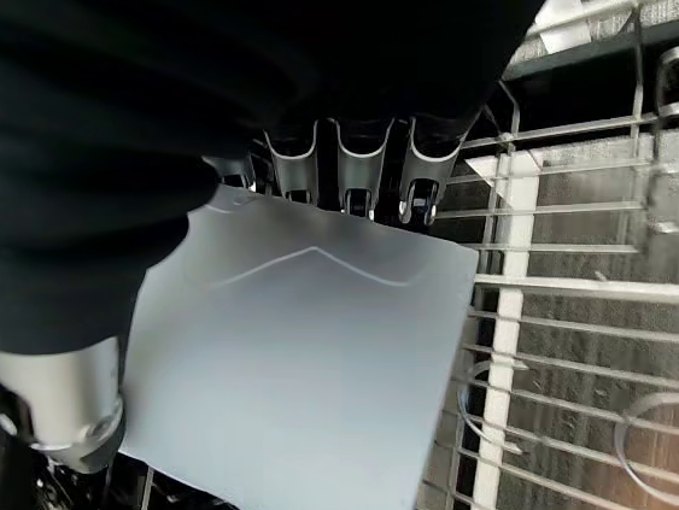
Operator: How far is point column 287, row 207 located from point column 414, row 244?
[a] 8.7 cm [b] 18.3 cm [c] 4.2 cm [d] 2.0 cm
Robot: c
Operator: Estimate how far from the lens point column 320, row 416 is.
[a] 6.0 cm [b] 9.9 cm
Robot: b
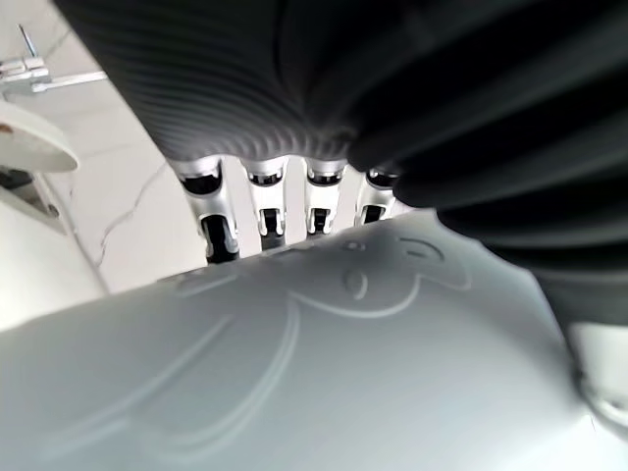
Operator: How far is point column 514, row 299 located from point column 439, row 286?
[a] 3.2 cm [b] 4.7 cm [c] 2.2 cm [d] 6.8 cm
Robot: c
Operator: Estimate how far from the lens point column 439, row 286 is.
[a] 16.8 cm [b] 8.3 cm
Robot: b
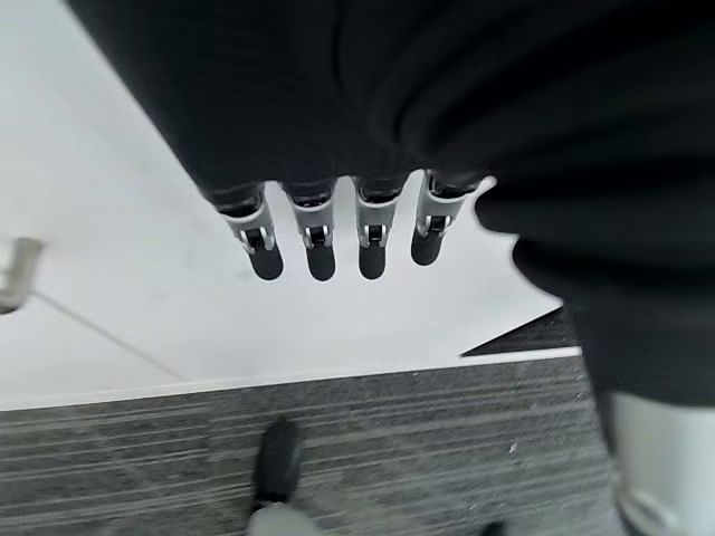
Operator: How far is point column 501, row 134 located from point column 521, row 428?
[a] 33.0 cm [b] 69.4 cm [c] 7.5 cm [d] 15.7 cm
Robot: b
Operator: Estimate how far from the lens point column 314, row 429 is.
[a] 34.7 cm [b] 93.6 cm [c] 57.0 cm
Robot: c
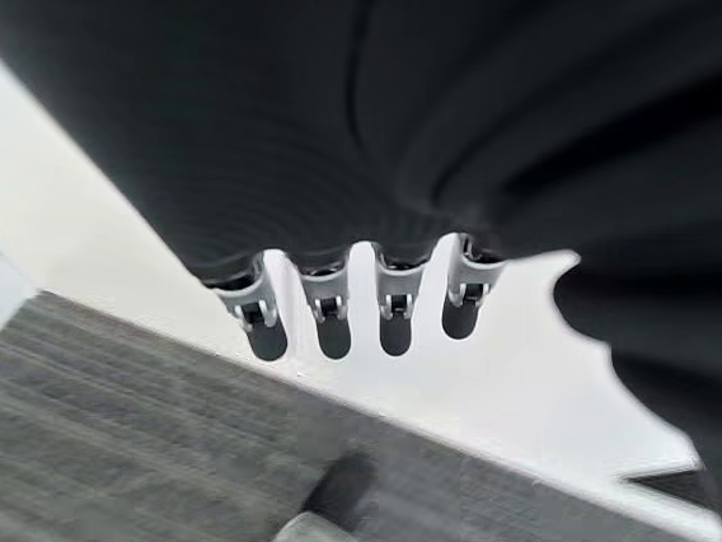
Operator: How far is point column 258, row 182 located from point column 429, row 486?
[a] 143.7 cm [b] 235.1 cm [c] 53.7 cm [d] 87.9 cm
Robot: c
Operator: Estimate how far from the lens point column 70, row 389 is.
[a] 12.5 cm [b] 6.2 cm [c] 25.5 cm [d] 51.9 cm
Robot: d
